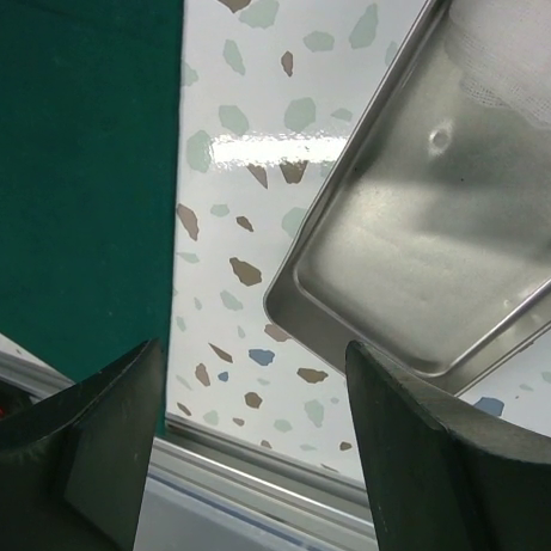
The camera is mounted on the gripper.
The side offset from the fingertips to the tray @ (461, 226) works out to 7.8 cm to the right.
